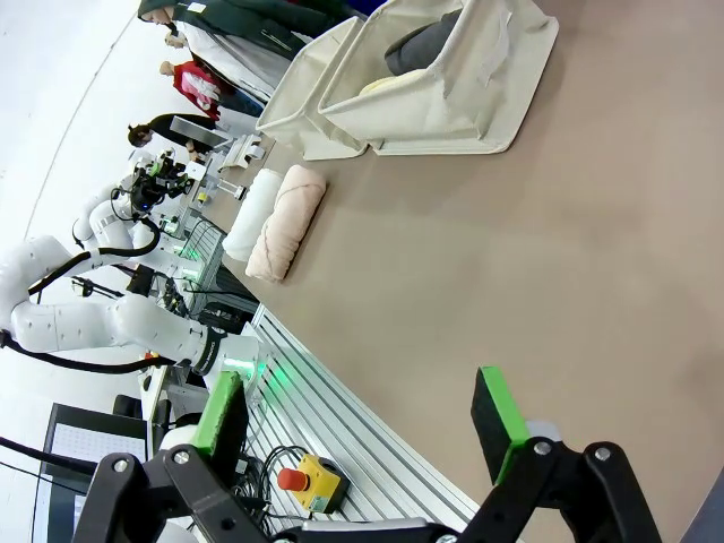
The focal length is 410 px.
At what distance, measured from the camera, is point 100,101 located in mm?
3387

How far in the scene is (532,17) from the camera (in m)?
0.386

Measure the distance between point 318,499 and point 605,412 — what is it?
0.520 metres

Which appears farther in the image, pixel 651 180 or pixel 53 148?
pixel 53 148

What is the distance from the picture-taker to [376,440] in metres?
0.624

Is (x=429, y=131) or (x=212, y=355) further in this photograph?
(x=212, y=355)

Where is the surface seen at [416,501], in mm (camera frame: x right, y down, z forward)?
(76, 314, 511)

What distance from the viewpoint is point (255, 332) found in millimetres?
1145

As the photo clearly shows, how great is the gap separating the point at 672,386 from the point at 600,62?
328 mm

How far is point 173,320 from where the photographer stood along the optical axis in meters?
0.929

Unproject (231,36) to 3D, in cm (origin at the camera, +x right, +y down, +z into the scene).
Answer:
(-58.1, -106.9, 148.9)

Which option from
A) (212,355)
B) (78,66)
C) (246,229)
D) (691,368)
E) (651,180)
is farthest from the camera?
(78,66)

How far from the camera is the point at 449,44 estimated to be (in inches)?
12.87

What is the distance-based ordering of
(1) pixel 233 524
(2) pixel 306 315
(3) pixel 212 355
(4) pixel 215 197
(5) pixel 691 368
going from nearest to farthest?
(1) pixel 233 524 → (5) pixel 691 368 → (2) pixel 306 315 → (3) pixel 212 355 → (4) pixel 215 197

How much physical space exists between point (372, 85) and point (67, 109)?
14.421 ft

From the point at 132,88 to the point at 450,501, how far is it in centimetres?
468.7

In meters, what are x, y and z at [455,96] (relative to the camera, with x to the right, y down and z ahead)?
(0.089, -0.178, 0.358)

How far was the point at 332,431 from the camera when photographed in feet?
2.348

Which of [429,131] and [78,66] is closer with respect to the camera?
[429,131]

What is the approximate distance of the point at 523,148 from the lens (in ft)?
1.272

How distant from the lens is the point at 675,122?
0.251 metres

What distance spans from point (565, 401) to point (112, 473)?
28.8cm

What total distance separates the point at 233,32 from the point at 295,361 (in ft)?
4.593
